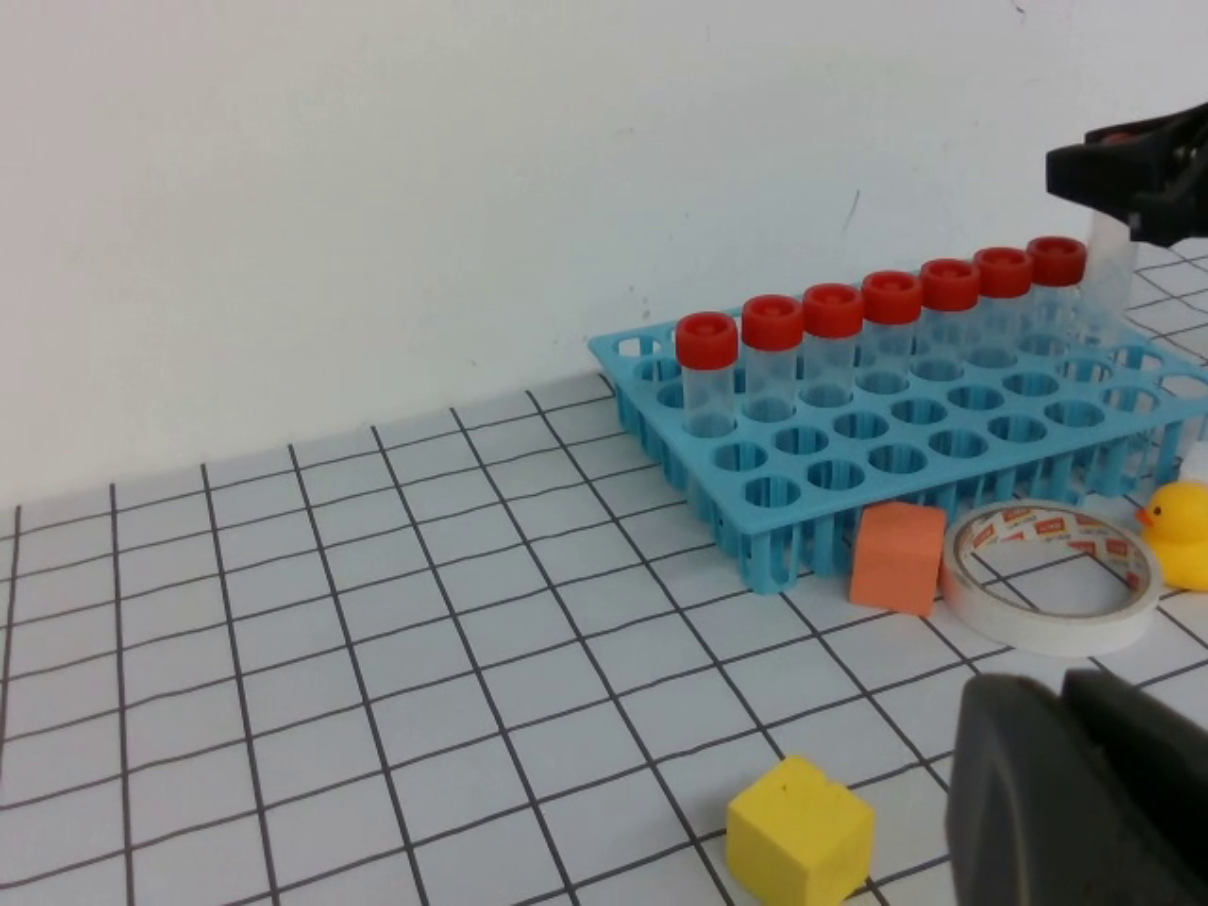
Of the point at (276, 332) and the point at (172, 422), the point at (172, 422) is lower.
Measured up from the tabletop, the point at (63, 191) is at 6.1 inches.
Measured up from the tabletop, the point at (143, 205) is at 5.6 inches.
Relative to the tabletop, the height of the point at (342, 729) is 0.0 inches.
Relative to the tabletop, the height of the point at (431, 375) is 0.9 inches.
